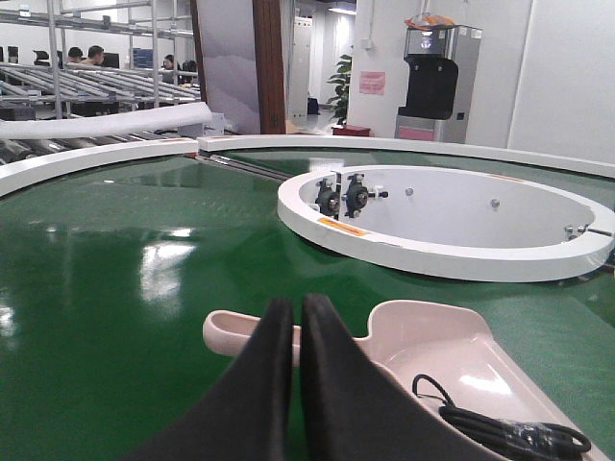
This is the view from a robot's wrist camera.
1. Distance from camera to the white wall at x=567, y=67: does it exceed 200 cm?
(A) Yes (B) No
(A)
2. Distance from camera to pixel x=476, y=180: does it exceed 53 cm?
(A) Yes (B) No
(A)
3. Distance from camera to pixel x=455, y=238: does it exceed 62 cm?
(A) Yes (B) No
(A)
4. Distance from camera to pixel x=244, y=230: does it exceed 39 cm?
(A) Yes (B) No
(A)
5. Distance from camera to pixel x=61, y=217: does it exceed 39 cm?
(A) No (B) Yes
(B)
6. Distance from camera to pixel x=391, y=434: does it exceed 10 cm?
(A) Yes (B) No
(B)
